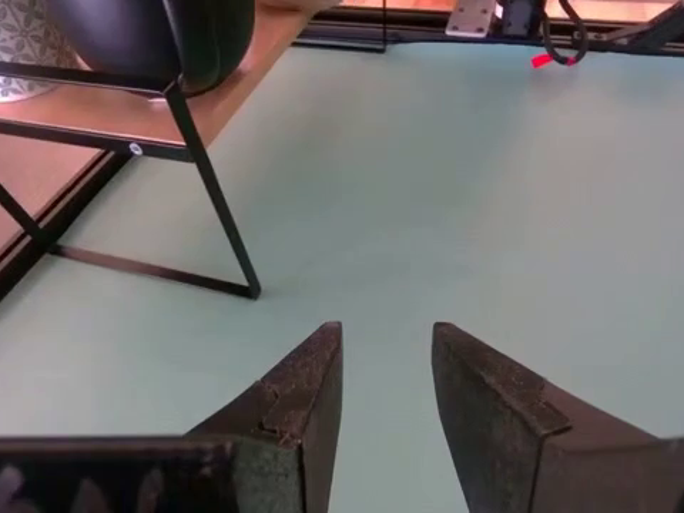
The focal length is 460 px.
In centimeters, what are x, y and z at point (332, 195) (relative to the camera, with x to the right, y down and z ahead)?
(-0.8, -5.5, 42.1)

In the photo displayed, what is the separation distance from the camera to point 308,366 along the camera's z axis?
8.0cm

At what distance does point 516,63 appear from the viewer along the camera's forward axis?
542mm

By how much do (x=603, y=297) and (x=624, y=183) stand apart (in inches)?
5.23

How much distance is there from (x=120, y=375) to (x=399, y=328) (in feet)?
0.645

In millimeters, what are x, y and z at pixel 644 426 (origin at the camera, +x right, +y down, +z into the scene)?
(179, 101, 267)

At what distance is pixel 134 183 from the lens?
1.491ft

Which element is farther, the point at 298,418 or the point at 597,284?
the point at 597,284

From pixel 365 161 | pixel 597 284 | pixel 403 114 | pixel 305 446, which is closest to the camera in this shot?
pixel 305 446

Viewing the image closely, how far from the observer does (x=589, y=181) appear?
40.5 cm

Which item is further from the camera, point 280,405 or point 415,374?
point 415,374

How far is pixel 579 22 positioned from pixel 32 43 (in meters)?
0.550

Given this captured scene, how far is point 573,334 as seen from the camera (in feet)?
1.018

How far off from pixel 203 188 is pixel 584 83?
0.423 m

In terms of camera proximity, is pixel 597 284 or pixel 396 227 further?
pixel 396 227

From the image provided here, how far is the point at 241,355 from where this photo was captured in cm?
32.1

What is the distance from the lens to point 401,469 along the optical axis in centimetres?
26.3

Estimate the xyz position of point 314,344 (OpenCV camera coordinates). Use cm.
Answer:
(-0.6, 1.8, 9.2)

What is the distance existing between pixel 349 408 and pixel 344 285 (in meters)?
0.097

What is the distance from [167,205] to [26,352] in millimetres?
165

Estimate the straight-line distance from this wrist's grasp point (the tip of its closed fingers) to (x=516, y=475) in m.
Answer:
0.048

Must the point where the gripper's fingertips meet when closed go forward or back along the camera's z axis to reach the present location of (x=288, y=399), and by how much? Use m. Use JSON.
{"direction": "back", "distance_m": 0.041}

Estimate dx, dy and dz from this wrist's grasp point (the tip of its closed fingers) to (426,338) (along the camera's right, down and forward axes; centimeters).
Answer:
(4.7, 3.6, 20.8)

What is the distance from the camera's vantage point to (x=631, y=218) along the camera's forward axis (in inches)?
14.74

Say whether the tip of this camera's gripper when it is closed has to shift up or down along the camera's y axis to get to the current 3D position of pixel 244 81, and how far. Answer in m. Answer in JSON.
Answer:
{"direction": "up", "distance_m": 0.127}

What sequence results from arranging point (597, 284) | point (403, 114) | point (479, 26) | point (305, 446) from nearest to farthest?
point (305, 446) → point (597, 284) → point (403, 114) → point (479, 26)

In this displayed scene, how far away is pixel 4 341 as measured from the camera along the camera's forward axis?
0.346 m
